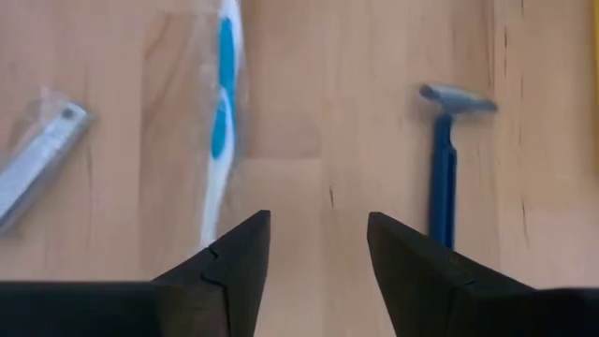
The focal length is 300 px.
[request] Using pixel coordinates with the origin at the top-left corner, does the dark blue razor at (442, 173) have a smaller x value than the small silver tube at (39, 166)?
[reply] No.
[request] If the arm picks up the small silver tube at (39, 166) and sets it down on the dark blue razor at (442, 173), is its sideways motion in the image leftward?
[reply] No.
